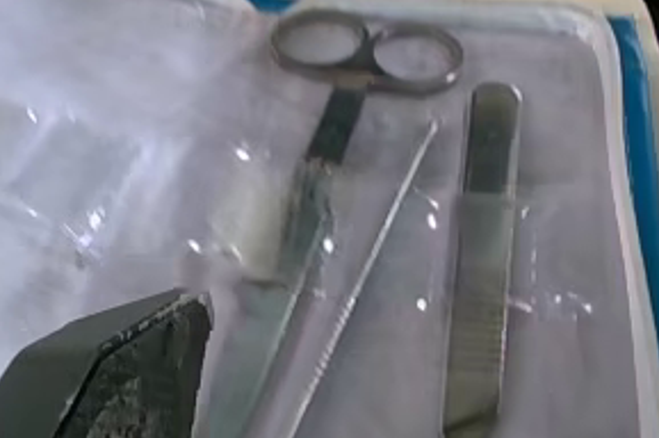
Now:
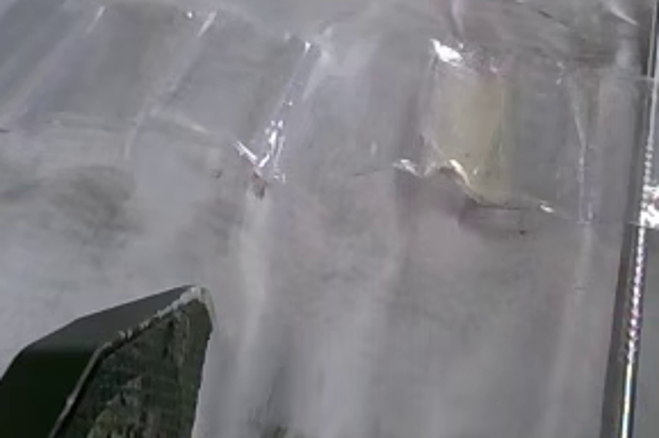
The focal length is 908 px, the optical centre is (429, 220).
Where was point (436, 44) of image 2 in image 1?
[234, 147]
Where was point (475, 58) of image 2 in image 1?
[263, 160]
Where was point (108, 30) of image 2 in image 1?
out of view
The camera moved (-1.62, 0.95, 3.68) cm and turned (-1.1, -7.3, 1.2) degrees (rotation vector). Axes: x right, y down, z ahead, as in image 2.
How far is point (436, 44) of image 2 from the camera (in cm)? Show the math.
In image 1: (234, 147)
Lens distortion: small
Corrected for the turn = (234, 147) rotated by (1.1, 7.3, -1.2) degrees = (351, 134)
Shift in y = 134 - 44 = 90 px
Pixels from centre = 134 - 220 = -86 px
Depth = (focal length * move down - pixels from centre * move ahead) / shift = (908 * 0.95 - (-86) * 3.68) / 90 = (862.6 - (-316.48)) / 90 = 1179.08 / 90 = 13.1 cm
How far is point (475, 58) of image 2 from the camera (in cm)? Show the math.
In image 1: (263, 160)
Lens distortion: small
Corrected for the turn = (263, 160) rotated by (1.1, 7.3, -1.2) degrees = (379, 146)
Shift in x = 379 - 475 = -96 px
Pixels from centre = 379 - 429 = -50 px
Depth = (focal length * move right - pixels from centre * move ahead) / shift = (908 * (-1.62) - (-50) * 3.68) / (-96) = (-1470.96 - (-184)) / (-96) = -1286.96 / (-96) = 13.4 cm
